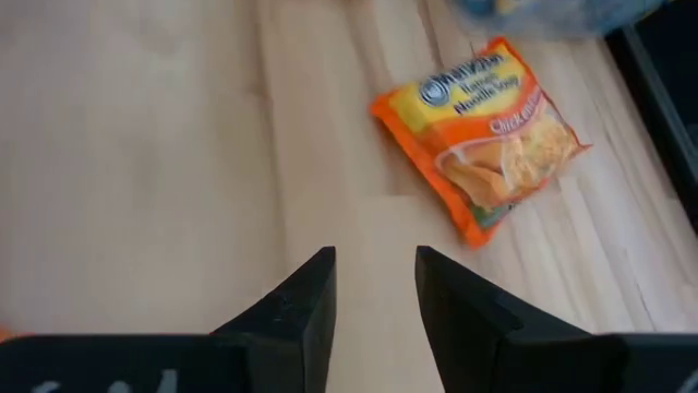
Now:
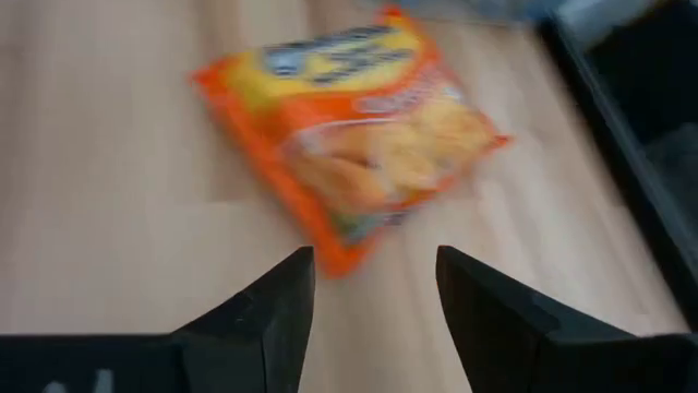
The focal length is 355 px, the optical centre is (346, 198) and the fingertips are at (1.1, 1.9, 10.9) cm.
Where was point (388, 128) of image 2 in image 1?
[509, 143]
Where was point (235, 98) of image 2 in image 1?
[402, 122]
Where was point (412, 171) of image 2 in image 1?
[525, 175]
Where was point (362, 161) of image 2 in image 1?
[493, 168]
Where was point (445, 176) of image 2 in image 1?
[545, 176]
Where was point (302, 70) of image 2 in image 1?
[448, 99]
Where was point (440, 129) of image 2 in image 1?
[542, 142]
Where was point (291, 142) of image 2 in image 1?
[444, 155]
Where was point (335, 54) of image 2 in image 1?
[468, 84]
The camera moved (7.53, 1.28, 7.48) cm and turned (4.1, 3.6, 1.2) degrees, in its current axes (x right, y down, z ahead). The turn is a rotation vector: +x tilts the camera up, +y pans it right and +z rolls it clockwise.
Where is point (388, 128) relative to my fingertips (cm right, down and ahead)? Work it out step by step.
Match in image 1: (509, 143)
Lens distortion: small
With the camera's turn undone = (509, 143) rotated by (-4.1, -3.6, -1.2) degrees = (481, 167)
Parallax in x = 481 - 388 = 93 px
Pixels from centre = 481 - 346 = 135 px
Depth = (focal length * move right - pixels from centre * move ahead) / parallax = (355 * 7.53 - 135 * 7.48) / 93 = (2673.15 - 1009.8) / 93 = 1663.35 / 93 = 17.9 cm
Right of the camera = (x - centre x) * depth / focal length = (388 - 346) * 17.9 / 355 = 2.1 cm
Down from the camera = (y - centre y) * depth / focal length = (128 - 198) * 17.9 / 355 = -3.5 cm
From the fingertips = (right, down, depth) - fingertips = (2.1, -3.5, 17.9) - (1.1, 1.9, 10.9) = (1.0, -5.4, 7.0) cm
Is that point where the fingertips would close? no
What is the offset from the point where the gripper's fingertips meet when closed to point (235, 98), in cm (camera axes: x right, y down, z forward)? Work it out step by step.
Match in image 1: (402, 122)
Lens distortion: small
With the camera's turn undone = (402, 122) rotated by (-4.1, -3.6, -1.2) degrees = (377, 148)
Parallax in x = 377 - 235 = 142 px
Pixels from centre = 377 - 346 = 31 px
Depth = (focal length * move right - pixels from centre * move ahead) / parallax = (355 * 7.53 - 31 * 7.48) / 142 = (2673.15 - 231.88) / 142 = 2441.27 / 142 = 17.2 cm
Right of the camera = (x - centre x) * depth / focal length = (235 - 346) * 17.2 / 355 = -5.4 cm
Down from the camera = (y - centre y) * depth / focal length = (98 - 198) * 17.2 / 355 = -4.8 cm
From the fingertips = (right, down, depth) - fingertips = (-5.4, -4.8, 17.2) - (1.1, 1.9, 10.9) = (-6.5, -6.7, 6.3) cm
Is that point where the fingertips would close? no
